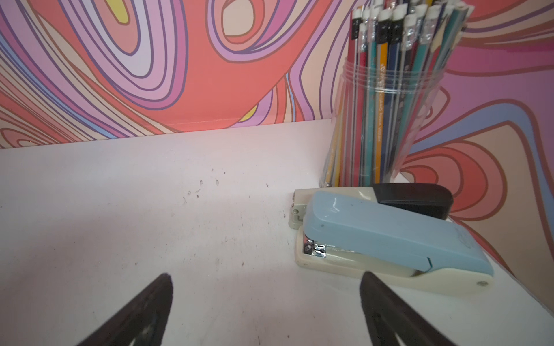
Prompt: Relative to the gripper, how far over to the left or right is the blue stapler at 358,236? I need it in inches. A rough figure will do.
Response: 3 in to the right to line up with the blue stapler at 358,236.

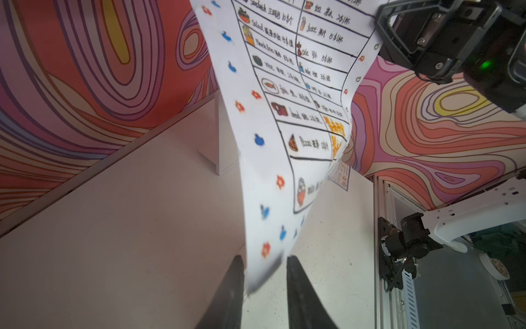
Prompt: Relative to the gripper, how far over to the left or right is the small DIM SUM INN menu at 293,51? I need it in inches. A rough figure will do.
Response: 1 in to the right to line up with the small DIM SUM INN menu at 293,51.

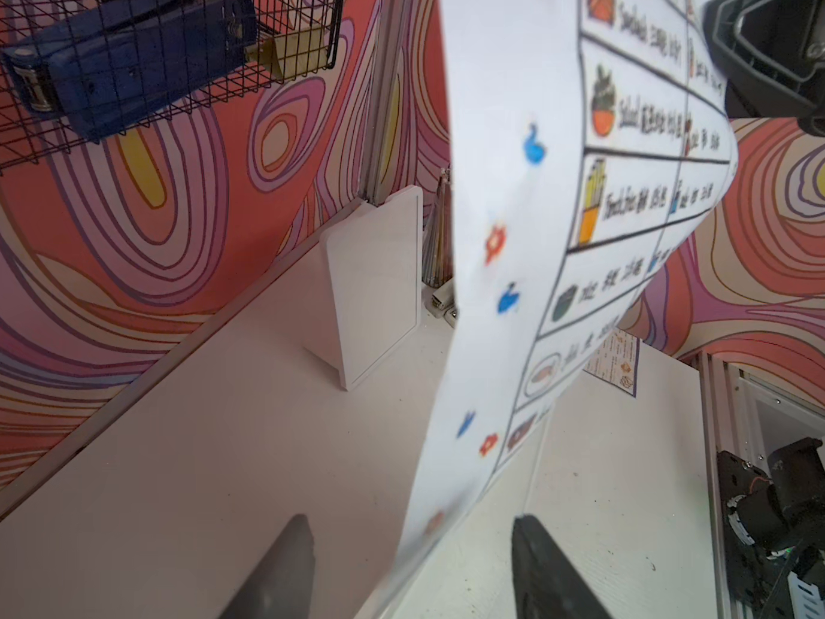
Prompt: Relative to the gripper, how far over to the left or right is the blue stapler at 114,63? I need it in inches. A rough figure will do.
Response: 5 in to the left to line up with the blue stapler at 114,63.

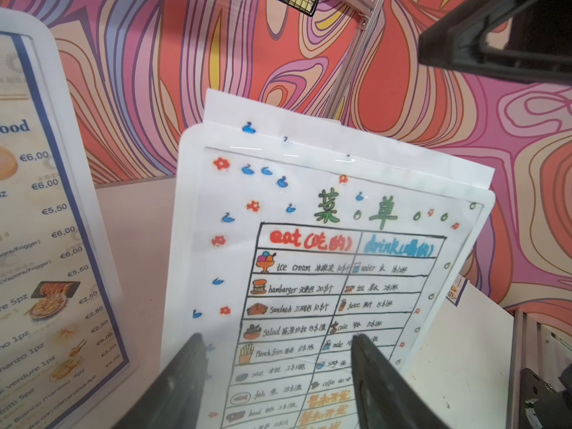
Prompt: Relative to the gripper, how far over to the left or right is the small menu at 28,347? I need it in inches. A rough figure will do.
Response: 7 in to the left to line up with the small menu at 28,347.

